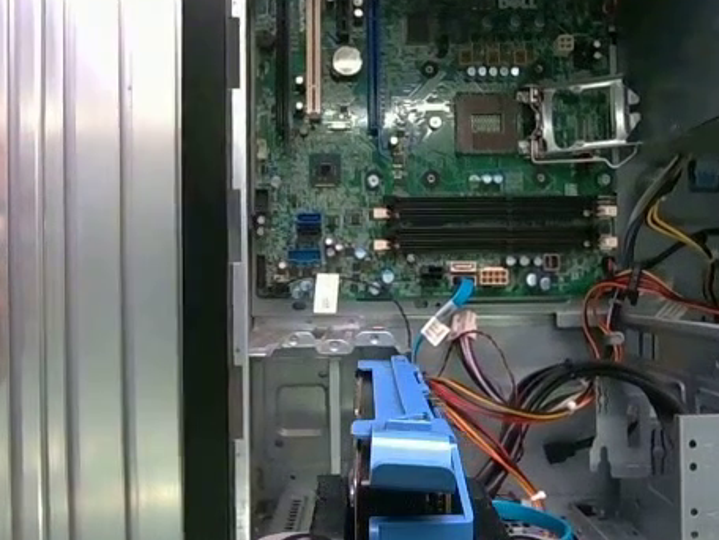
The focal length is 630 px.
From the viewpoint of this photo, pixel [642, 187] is 0.430m away.
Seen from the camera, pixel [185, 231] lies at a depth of 0.265m.
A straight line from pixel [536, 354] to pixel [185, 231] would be 0.269m long.
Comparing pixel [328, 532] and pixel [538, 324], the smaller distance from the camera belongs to pixel [328, 532].
